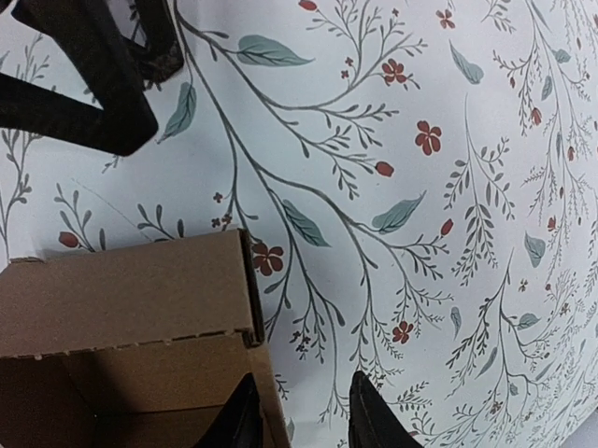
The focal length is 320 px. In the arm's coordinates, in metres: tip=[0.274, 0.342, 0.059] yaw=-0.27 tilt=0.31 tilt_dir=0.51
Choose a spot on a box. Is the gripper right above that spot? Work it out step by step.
Box: at (78, 366)
Where the gripper would land: (277, 311)
Error right in the image ≈ -0.106 m
Error up in the image ≈ -0.022 m
Image right, in the arm's axes = (cos(yaw), sin(yaw)) = (cos(-0.27), sin(-0.27)) = (0.964, -0.267)
Image up, in the arm's axes = (-sin(yaw), cos(yaw)) = (0.267, 0.964)
Move = error right · image right + error up · image up = -0.106 · (0.964, -0.267) + (-0.022) · (0.267, 0.964) = (-0.108, 0.007) m
Goal = tip + move = (0.274, 0.342) + (-0.108, 0.007) = (0.166, 0.349) m
Distance to move = √((-0.108)² + 0.007²) = 0.108 m
Lined up (within 0.02 m)? 0.108 ≥ 0.02, so no
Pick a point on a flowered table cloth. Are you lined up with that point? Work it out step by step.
Flowered table cloth: at (399, 147)
Where the gripper would land: (277, 311)
Error right in the image ≈ 0.060 m
Error up in the image ≈ 0.074 m
Image right, in the arm's axes = (cos(yaw), sin(yaw)) = (cos(-0.27), sin(-0.27)) = (0.964, -0.267)
Image up, in the arm's axes = (-sin(yaw), cos(yaw)) = (0.267, 0.964)
Move = error right · image right + error up · image up = 0.060 · (0.964, -0.267) + 0.074 · (0.267, 0.964) = (0.078, 0.055) m
Goal = tip + move = (0.274, 0.342) + (0.078, 0.055) = (0.352, 0.397) m
Distance to move = √(0.078² + 0.055²) = 0.095 m
Lined up (within 0.02 m)? 0.095 ≥ 0.02, so no
